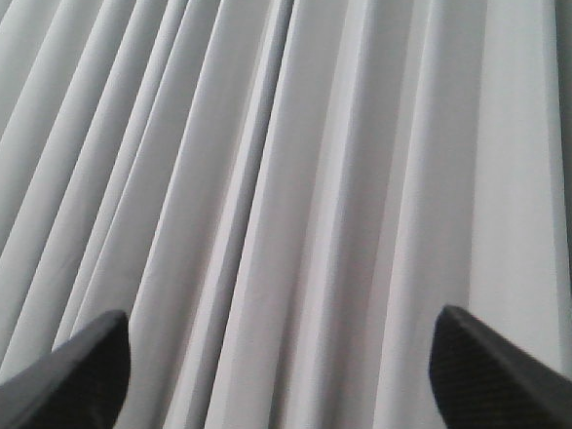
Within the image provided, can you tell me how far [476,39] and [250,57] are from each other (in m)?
0.372

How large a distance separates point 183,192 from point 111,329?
0.700 meters

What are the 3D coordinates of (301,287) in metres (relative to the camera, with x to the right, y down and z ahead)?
(0.024, 0.110, 0.723)

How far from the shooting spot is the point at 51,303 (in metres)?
0.833

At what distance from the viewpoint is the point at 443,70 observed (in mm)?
708

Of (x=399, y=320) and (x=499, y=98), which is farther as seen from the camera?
(x=499, y=98)

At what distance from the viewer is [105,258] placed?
0.801 metres

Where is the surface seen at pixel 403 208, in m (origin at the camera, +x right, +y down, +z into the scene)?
(0.163, -0.009, 0.660)

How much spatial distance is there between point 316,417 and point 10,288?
592mm

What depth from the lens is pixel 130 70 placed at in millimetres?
916

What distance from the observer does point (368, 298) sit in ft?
2.216

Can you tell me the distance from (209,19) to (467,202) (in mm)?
589

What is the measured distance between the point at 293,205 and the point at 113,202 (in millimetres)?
326

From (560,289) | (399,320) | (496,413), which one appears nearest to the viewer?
(496,413)

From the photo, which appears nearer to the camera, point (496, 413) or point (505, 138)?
point (496, 413)

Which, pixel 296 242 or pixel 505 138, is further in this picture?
pixel 296 242

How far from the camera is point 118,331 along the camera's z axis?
4.20 inches

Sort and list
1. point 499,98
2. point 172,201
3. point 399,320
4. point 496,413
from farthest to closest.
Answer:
1. point 172,201
2. point 499,98
3. point 399,320
4. point 496,413

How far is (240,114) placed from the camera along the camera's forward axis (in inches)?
32.71

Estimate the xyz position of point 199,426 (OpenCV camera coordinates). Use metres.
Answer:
(-0.122, 0.299, 0.680)

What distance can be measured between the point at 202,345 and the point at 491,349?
64.8 centimetres

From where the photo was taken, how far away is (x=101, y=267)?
0.797 metres

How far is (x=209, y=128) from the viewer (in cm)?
82.2
